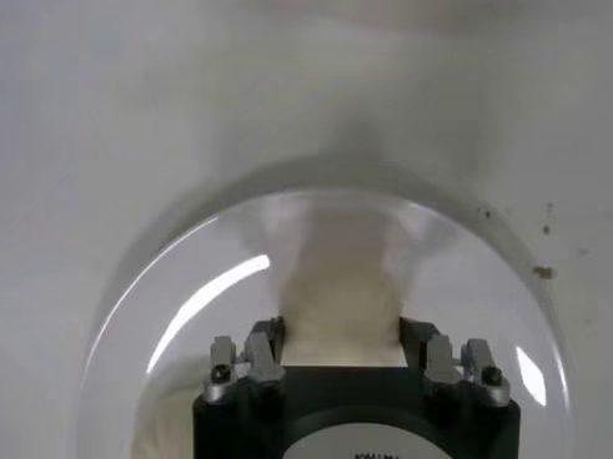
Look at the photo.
Query: Estimate depth: the spot at (x=4, y=196). (in cm)
Result: 27.2
Query: Distance between the spot at (x=561, y=200) and the spot at (x=472, y=307) please
(in cm)
Result: 10.0
Query: Please tell me the depth of the spot at (x=561, y=200) as seen from the camera. (in cm)
Result: 28.0
Query: Estimate the distance that separates the spot at (x=4, y=196) and the spot at (x=194, y=213). (in cm)
Result: 12.2
Query: How far into the scene is the spot at (x=194, y=213), counting from the camera in cm?
Result: 27.5
